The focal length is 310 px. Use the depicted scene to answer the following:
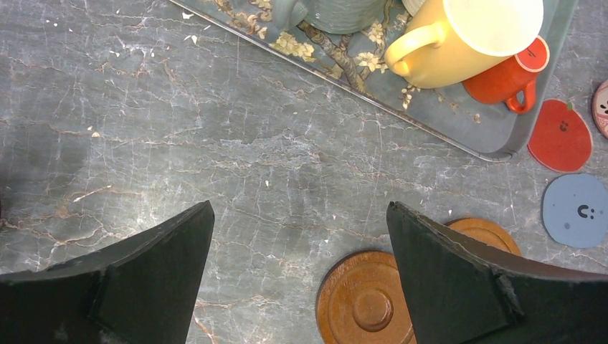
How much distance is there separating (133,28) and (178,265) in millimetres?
281

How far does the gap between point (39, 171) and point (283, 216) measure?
220mm

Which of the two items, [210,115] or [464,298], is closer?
[464,298]

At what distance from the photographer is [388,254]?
0.295m

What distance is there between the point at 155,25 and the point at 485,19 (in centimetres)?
28.8

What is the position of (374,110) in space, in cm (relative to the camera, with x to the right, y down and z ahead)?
(7.5, -6.5, 32.0)

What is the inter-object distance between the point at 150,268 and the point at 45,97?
0.933 feet

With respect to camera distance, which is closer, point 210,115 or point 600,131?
point 210,115

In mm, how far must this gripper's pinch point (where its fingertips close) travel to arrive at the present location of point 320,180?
156

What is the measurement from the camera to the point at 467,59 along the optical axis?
0.239 m

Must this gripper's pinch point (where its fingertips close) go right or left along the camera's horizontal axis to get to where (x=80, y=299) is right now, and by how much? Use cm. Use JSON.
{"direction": "left", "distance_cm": 4.3}

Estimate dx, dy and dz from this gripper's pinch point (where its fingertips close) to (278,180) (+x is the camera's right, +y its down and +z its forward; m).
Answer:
(-0.021, -0.010, 0.150)

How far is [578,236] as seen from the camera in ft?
1.102

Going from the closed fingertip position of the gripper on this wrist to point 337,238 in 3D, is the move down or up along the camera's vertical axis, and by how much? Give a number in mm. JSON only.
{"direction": "down", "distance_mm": 47}

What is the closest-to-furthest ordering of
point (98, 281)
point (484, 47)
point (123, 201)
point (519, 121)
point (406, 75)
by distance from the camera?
point (98, 281), point (484, 47), point (123, 201), point (406, 75), point (519, 121)

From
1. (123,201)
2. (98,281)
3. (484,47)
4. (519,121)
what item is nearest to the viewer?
(98,281)

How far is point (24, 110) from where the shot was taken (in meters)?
0.275

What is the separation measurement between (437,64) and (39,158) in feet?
1.168

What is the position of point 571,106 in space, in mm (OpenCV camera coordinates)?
(309, -76, 352)

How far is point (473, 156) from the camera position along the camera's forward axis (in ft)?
1.084

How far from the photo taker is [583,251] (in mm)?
337

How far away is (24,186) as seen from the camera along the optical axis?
0.268 metres

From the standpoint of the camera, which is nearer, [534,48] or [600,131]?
[534,48]

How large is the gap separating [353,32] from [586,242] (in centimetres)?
34.0

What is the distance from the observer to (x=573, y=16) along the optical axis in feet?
1.206

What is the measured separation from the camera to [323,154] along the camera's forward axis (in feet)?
1.009

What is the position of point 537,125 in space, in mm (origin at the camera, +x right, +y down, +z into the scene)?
(263, -54, 343)
